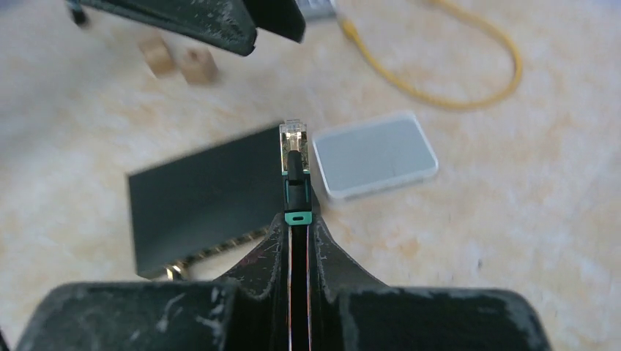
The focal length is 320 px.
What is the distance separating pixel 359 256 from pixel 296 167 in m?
0.165

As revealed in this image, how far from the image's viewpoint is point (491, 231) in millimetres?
271

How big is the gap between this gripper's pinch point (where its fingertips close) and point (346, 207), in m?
0.147

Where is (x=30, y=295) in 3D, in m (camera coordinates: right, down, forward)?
(-0.243, 0.103, 0.272)

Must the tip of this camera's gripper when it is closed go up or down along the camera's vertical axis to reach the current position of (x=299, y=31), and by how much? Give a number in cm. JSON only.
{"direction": "up", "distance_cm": 11.2}

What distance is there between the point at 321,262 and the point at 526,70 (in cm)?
39.0

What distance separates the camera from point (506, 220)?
0.902ft

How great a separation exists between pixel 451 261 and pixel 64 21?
60.6 cm

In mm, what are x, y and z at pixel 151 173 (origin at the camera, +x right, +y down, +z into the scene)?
(-148, -4, 293)

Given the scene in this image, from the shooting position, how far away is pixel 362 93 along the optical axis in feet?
1.172

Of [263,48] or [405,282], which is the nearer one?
[405,282]

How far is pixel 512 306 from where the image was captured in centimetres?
3.3

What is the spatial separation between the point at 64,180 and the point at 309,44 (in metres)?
0.318

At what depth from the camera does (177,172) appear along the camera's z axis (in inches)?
11.51

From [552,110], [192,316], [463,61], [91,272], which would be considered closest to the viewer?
[192,316]

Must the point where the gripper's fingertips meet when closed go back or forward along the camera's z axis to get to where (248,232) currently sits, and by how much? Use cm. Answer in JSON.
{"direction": "forward", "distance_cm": 11.1}

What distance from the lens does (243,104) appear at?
36.1cm

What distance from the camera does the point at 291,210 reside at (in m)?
0.126

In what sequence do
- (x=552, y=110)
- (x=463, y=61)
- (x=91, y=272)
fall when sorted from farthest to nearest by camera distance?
(x=463, y=61), (x=552, y=110), (x=91, y=272)

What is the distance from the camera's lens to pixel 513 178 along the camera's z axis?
294 millimetres

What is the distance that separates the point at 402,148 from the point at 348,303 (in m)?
0.274

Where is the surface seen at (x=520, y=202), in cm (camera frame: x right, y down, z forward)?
(18.8, 2.3, 28.2)

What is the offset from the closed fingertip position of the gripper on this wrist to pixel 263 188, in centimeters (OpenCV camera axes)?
(-3.7, -1.1, 13.0)

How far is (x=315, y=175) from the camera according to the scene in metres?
0.310

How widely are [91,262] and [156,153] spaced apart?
0.120m

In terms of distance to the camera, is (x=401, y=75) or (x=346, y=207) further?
(x=401, y=75)

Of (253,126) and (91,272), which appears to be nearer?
(91,272)
